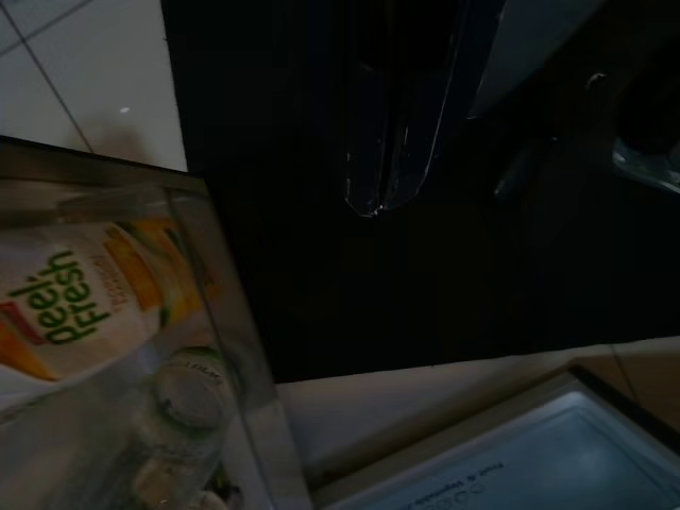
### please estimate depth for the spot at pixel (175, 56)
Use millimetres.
603

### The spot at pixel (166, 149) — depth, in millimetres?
622

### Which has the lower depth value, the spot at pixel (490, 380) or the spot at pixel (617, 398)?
spot at pixel (617, 398)

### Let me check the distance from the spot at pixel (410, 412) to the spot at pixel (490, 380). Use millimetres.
135

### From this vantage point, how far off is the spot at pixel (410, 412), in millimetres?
667

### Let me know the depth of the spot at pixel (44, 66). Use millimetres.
604

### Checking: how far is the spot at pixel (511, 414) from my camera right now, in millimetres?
608

